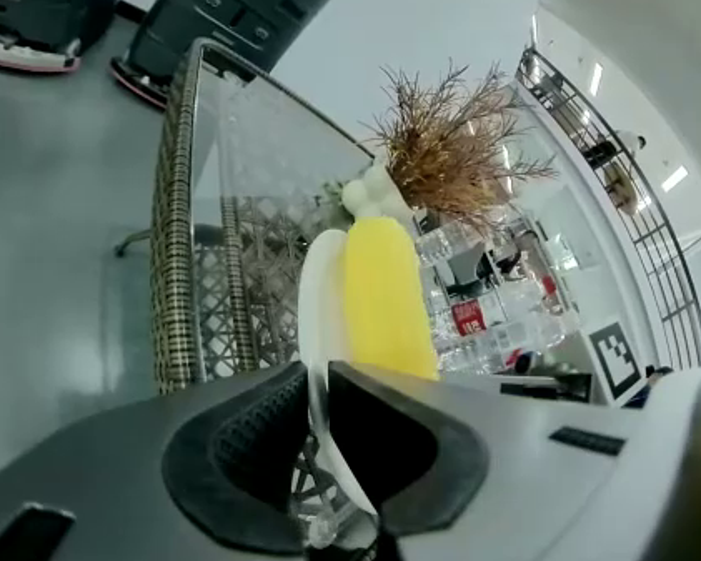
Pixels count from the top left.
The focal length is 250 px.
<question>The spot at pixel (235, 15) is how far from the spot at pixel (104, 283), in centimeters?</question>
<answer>103.7cm</answer>
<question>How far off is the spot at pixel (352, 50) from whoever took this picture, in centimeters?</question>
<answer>134.0cm</answer>
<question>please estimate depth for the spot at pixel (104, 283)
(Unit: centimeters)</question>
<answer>50.4cm</answer>
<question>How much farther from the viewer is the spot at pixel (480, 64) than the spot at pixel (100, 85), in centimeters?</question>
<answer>123.7cm</answer>
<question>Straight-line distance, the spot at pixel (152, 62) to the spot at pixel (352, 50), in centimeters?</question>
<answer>135.4cm</answer>
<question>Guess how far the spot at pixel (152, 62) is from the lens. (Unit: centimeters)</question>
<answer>57.5cm</answer>
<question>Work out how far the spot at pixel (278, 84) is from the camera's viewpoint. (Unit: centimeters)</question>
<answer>33.9cm</answer>
